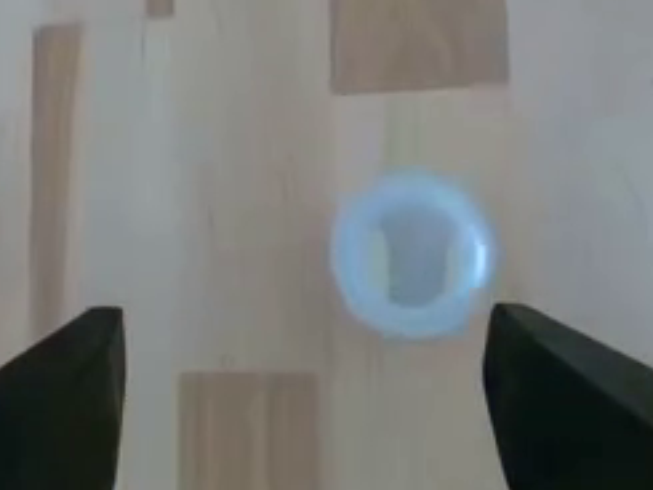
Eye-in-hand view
Find the depth of pixel (313, 248).
[A] 335 mm [B] 111 mm [C] 232 mm [D] 160 mm
[C]
Estimate the distance between the camera and pixel (315, 17).
[A] 40 mm [B] 235 mm [C] 72 mm [D] 130 mm
[B]
farther from camera: pixel (107, 336) or pixel (531, 1)?
[A] pixel (531, 1) [B] pixel (107, 336)
[A]
Depth to pixel (6, 115), please.
[A] 245 mm [B] 123 mm
[A]
